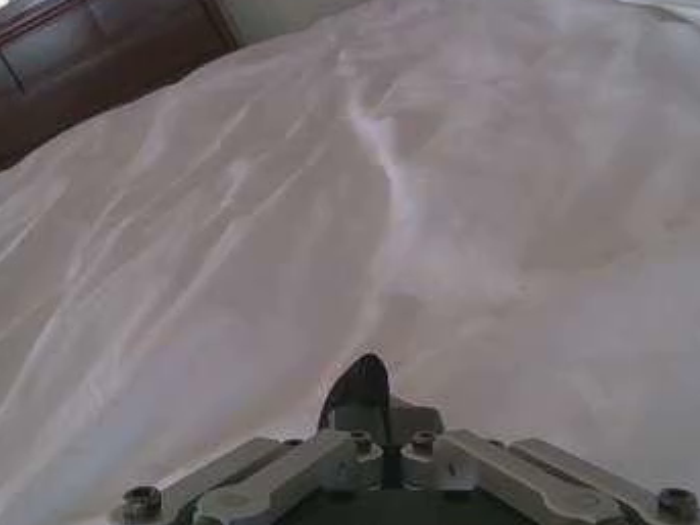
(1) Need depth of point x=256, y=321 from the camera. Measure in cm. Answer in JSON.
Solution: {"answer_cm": 43.8}
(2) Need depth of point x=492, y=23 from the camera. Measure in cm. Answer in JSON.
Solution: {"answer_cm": 73.4}
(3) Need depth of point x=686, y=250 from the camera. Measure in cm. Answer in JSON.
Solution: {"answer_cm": 30.0}
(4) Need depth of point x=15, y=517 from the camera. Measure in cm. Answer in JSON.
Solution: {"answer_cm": 37.6}
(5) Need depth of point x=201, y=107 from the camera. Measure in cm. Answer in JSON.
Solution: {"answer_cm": 110.4}
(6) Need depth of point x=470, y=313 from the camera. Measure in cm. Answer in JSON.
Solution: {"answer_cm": 35.7}
